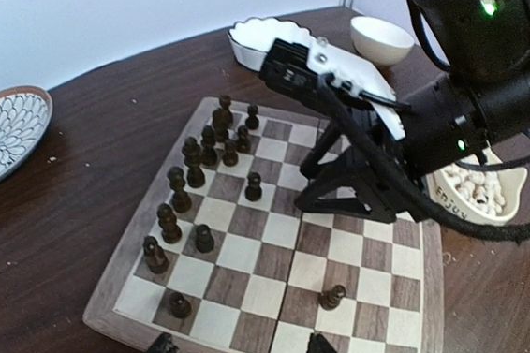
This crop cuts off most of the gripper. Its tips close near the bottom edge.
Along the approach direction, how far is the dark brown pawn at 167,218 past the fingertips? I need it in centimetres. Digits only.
13.8
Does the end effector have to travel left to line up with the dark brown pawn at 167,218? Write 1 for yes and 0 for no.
1
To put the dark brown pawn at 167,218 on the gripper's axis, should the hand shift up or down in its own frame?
down
